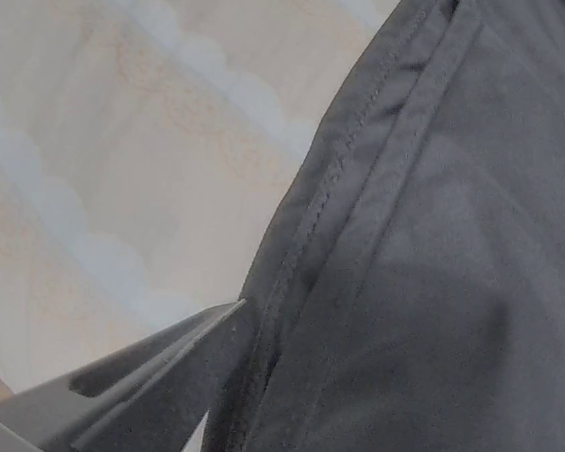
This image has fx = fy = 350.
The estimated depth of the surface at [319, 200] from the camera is 125 mm.
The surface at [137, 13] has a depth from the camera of 133 mm.
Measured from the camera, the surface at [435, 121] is 136 mm away.
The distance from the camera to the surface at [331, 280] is 122 mm.
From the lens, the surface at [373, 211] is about 126 mm away.
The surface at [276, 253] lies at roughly 122 mm from the camera.
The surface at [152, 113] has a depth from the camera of 129 mm.
